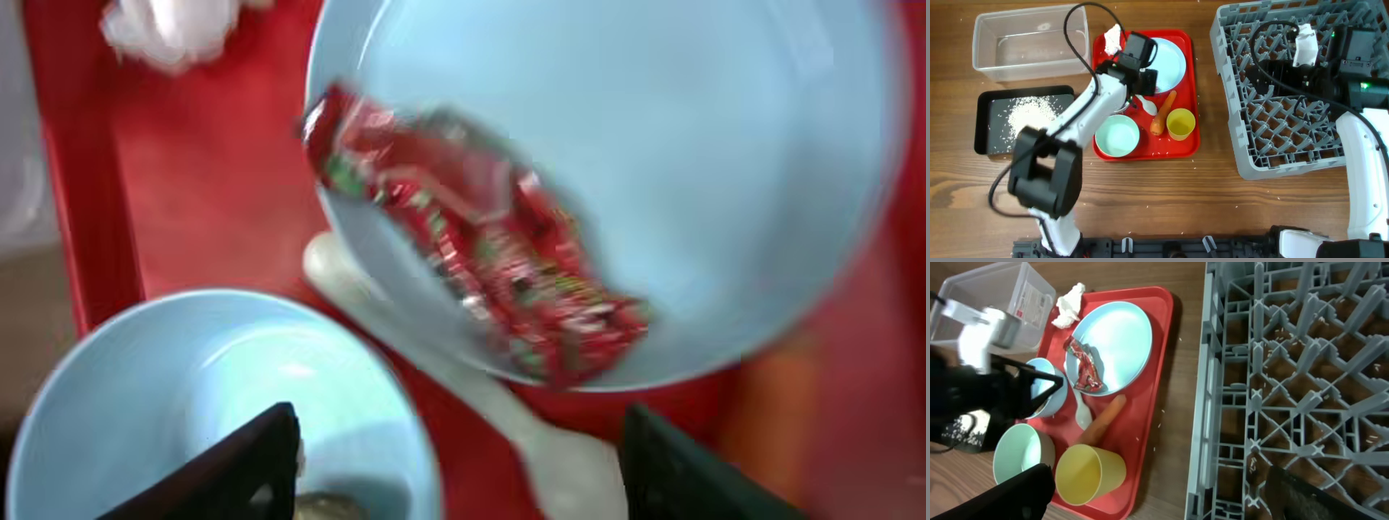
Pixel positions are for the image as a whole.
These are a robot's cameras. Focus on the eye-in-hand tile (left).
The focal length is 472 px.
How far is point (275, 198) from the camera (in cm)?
18.7
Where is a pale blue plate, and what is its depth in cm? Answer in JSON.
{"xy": [680, 132], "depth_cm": 18.0}
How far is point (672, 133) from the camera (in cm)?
18.0
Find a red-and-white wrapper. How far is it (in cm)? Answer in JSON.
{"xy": [477, 238], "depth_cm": 16.5}
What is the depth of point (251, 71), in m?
0.190
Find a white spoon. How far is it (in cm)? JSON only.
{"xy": [536, 435], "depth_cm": 18.0}
